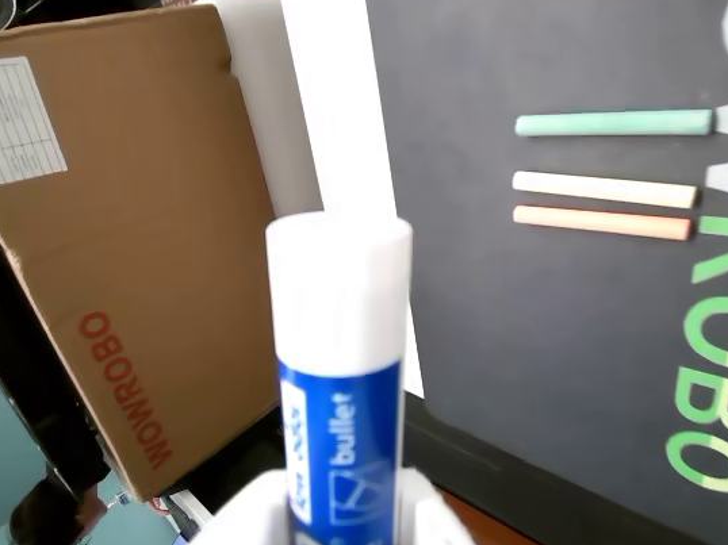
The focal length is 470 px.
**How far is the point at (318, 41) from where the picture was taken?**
About 310 mm.

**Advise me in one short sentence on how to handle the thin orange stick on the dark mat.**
Grip it gently near its middle so it doesn't snap or roll away.

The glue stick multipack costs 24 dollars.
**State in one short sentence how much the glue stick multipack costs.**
The glue stick multipack costs 24 dollars.

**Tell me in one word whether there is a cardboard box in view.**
Yes

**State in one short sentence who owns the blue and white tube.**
I can't tell from the photo who owns the tube.

